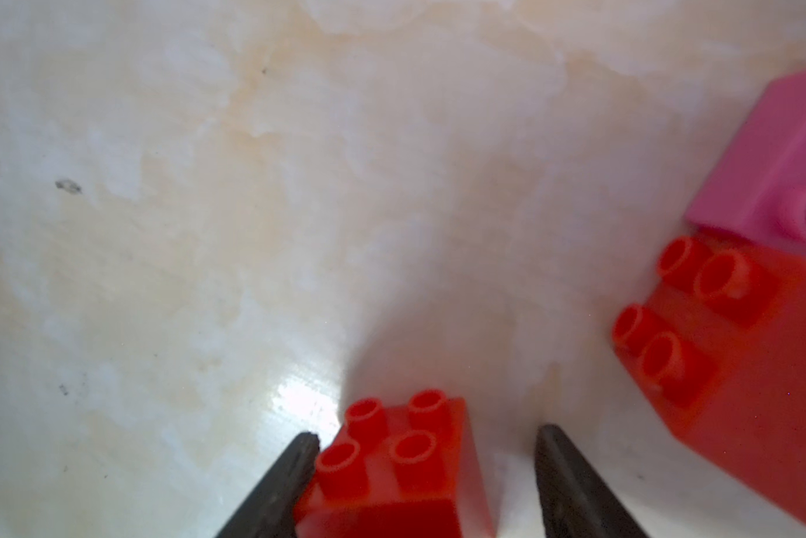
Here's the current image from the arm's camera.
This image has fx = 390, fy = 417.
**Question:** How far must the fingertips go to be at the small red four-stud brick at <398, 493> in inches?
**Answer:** 1.1

